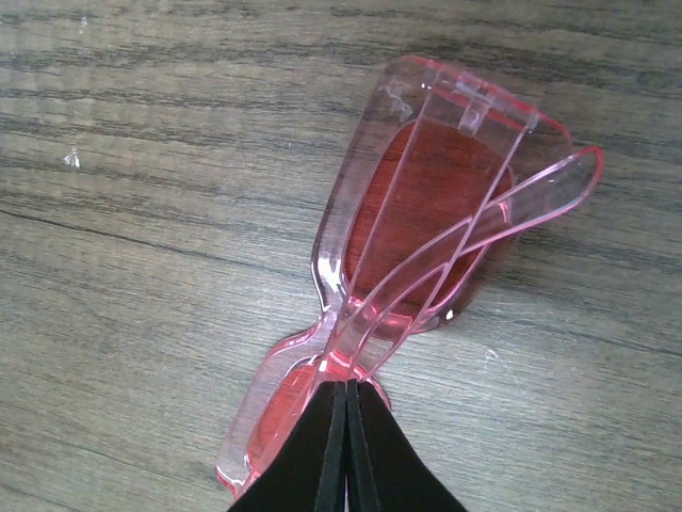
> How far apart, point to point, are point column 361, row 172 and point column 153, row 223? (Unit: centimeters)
Straight line: 6.5 cm.
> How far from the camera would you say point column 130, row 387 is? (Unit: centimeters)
15.1 cm, roughly.
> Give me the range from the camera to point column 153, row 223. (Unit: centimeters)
Somewhere near 12.4 cm.
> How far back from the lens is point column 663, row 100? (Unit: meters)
The camera is 0.085 m from point column 663, row 100.
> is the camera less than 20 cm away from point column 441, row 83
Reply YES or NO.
YES
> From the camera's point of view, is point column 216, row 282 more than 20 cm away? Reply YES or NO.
NO
